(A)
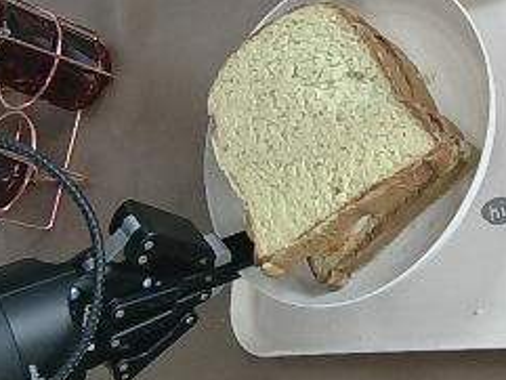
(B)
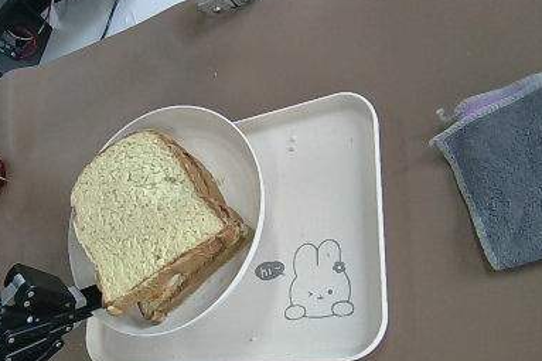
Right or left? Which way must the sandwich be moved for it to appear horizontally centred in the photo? Right.
